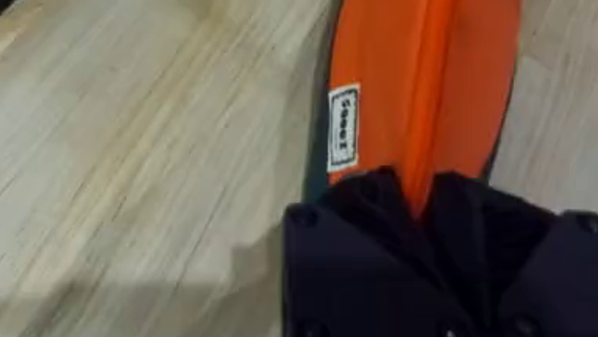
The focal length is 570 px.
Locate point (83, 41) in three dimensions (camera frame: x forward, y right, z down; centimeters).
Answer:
(28.2, -11.0, -6.5)

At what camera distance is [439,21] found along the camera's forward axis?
18.4 centimetres

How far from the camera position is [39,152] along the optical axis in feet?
0.866

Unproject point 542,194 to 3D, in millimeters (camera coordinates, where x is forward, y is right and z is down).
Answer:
(297, 124, 13)

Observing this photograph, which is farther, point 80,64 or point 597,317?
point 80,64

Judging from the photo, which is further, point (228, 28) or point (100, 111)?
point (228, 28)

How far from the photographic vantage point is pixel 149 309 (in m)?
0.253

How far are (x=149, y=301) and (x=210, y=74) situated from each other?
0.377 feet

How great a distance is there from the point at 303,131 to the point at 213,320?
0.100 meters

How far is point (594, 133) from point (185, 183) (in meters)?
0.218

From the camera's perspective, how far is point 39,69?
275mm

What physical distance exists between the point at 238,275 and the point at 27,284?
0.093 metres

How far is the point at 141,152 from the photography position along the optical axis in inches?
10.70

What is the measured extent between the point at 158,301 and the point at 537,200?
19.3 cm

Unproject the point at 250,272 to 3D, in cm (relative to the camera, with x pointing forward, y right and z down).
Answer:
(26.5, -2.3, 4.8)

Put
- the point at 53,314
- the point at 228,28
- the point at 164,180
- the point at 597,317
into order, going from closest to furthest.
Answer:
the point at 597,317, the point at 53,314, the point at 164,180, the point at 228,28

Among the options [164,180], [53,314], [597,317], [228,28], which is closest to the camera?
[597,317]

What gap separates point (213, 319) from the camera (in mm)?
257

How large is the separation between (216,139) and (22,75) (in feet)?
0.330

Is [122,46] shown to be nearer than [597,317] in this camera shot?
No

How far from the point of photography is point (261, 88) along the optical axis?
290mm

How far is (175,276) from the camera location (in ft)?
0.849

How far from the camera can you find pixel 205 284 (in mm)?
260
